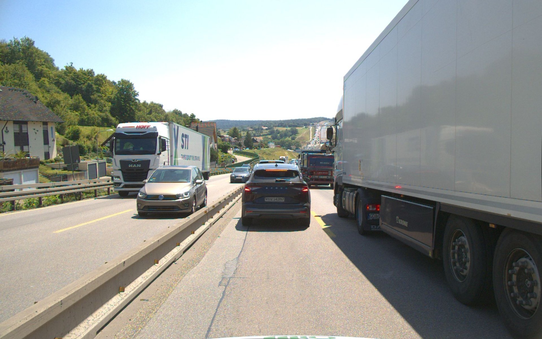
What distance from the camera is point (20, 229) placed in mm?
11361

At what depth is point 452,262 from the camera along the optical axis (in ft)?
18.9

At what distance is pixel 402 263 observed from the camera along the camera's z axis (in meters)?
7.46

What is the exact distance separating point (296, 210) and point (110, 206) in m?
10.1

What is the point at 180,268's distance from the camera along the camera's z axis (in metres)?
6.95

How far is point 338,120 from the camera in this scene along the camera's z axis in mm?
15073

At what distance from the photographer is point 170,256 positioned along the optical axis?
7213mm

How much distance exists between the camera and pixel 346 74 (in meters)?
12.6

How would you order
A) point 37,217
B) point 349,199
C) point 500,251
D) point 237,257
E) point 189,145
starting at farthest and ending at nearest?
point 189,145 > point 37,217 > point 349,199 > point 237,257 > point 500,251

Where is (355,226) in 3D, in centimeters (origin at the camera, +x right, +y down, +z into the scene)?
(214, 151, 1216)

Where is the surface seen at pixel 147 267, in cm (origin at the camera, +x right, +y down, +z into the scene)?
(-169, 126, 603)

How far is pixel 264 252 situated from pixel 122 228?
485cm

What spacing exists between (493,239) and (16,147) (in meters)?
67.8

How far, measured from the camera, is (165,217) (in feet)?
46.2

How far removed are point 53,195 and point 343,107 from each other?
13389 mm

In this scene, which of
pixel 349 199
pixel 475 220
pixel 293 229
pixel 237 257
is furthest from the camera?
pixel 349 199

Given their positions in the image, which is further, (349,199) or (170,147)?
(170,147)

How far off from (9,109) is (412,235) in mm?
66989

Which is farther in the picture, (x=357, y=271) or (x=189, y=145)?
(x=189, y=145)

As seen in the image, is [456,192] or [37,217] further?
[37,217]

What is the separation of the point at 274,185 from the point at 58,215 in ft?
26.6

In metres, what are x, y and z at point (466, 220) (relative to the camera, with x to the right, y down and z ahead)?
(2.15, 0.57, 5.12)

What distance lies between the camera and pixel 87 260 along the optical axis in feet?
24.6
